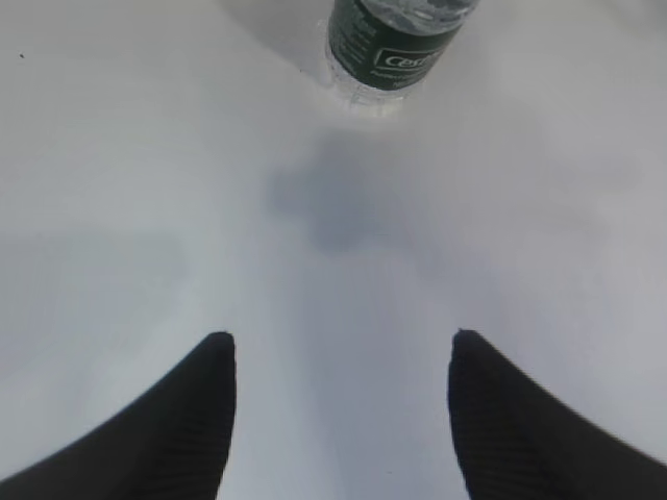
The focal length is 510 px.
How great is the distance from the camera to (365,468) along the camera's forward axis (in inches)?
9.43

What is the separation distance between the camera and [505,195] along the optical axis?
0.873ft

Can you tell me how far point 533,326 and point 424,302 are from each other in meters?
0.06

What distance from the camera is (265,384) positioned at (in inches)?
9.28

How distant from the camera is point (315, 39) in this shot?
0.26 metres

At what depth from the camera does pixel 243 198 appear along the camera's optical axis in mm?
243

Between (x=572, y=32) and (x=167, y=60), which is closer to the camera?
(x=167, y=60)

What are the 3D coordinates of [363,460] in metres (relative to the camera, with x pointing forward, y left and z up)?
(0.240, -0.014, -0.106)

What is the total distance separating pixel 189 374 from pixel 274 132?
0.17 m

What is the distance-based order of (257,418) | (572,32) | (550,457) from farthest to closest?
(572,32)
(257,418)
(550,457)

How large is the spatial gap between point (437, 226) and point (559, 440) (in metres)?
0.19

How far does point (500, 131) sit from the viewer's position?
10.60 inches

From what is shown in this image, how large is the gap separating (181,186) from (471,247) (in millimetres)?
145

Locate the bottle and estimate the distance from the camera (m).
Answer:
[393,46], 0.196 m

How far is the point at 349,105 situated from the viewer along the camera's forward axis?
0.26 metres

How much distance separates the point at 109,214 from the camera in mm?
232

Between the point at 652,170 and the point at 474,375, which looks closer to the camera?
the point at 474,375

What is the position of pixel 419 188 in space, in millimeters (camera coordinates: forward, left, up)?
(258, -43, 23)
